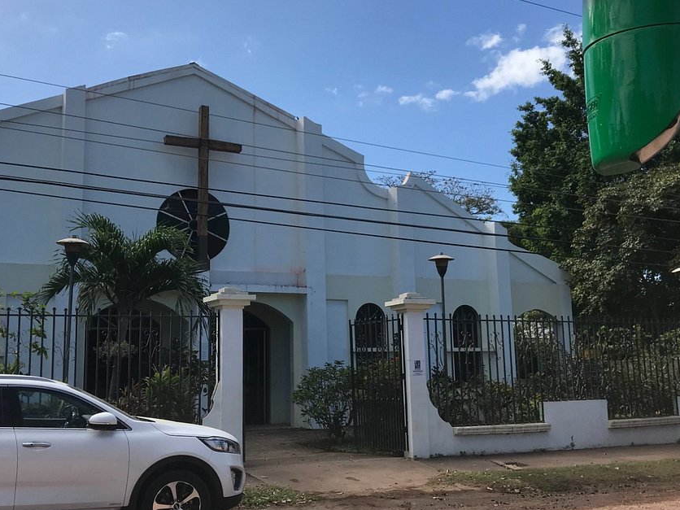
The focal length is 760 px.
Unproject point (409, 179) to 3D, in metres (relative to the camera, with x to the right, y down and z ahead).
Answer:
(1.82, -1.98, 19.98)

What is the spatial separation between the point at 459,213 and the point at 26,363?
11462 mm

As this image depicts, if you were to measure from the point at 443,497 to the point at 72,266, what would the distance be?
6592 mm

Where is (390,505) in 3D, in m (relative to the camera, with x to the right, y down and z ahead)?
(0.58, 2.92, 8.92)

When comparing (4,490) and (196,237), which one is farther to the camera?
(196,237)

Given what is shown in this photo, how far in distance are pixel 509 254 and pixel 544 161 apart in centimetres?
675

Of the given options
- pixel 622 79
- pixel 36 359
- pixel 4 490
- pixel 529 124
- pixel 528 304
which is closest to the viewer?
pixel 622 79

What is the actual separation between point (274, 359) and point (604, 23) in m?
18.0

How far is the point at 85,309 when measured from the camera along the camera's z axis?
13085 mm

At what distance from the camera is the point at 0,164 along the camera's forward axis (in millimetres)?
15924

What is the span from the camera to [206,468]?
735 cm

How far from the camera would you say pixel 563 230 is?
83.1 feet

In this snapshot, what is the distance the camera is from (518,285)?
69.2ft

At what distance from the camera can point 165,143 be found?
17466 mm

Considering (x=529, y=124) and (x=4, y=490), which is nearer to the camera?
(x=4, y=490)

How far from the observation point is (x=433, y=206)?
66.2ft

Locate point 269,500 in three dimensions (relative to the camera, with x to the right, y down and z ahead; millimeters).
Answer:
(-846, 2948, 9164)

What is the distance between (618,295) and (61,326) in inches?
578

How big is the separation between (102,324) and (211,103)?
5.92 meters

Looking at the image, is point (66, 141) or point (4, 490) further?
point (66, 141)

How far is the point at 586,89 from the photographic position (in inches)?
86.8

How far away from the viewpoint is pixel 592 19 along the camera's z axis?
2.15 m

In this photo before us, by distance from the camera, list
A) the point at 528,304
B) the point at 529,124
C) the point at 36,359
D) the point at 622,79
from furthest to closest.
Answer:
1. the point at 529,124
2. the point at 528,304
3. the point at 36,359
4. the point at 622,79
